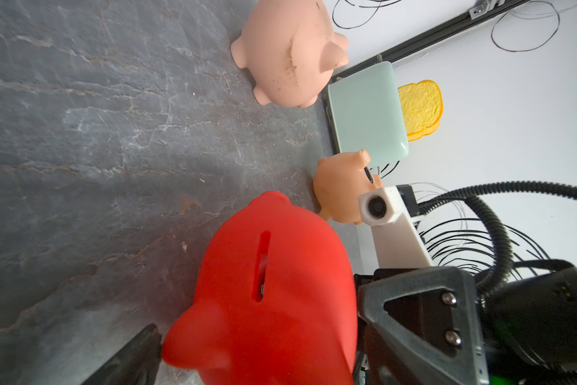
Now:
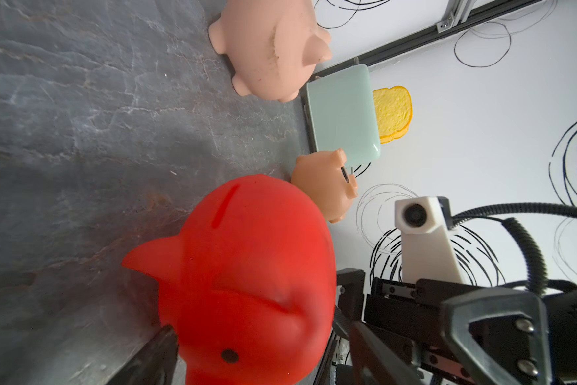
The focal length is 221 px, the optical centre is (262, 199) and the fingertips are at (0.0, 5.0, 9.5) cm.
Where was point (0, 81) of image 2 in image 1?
[71, 114]
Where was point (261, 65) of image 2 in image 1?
[280, 75]
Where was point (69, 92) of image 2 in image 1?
[119, 117]
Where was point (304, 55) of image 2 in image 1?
[321, 62]
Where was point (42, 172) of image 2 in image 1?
[100, 184]
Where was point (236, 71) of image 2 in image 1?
[257, 83]
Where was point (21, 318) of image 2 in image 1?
[88, 301]
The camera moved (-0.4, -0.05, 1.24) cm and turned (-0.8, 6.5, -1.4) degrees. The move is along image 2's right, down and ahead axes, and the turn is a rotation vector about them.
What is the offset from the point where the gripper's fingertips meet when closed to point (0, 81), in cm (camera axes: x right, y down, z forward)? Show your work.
In image 1: (71, 114)
Lens distortion: small
Corrected for the turn = (71, 114) rotated by (0.8, -6.5, 1.4) degrees = (23, 95)
Parallax in x = 23 - 0 = 23 px
Pixels from centre = 23 - 262 = -239 px
Depth = (focal length * move right - pixels from centre * move ahead) / parallax = (221 * (-0.4) - (-239) * 1.24) / 23 = (-88.4 - (-296.36)) / 23 = 207.96 / 23 = 9.0 cm
Right of the camera: about -10.7 cm
Down from the camera: about -4.5 cm
Offset = (right, down, depth) - fingertips = (-10.7, -4.5, 9.0) - (0.0, 5.0, 9.5) = (-10.7, -9.5, -0.5) cm
Between the fingers? no
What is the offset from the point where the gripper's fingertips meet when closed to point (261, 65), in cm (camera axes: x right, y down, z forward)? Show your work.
In image 1: (280, 75)
Lens distortion: small
Corrected for the turn = (280, 75) rotated by (0.8, -6.5, 1.4) degrees = (258, 72)
Parallax in y = 72 - 65 = 7 px, too small to triangulate
Depth: about 22.7 cm
Right of the camera: about -0.1 cm
Down from the camera: about -12.8 cm
Offset = (right, down, depth) - fingertips = (-0.1, -12.8, 22.7) - (0.0, 5.0, 9.5) = (-0.1, -17.8, 13.2) cm
Between the fingers? no
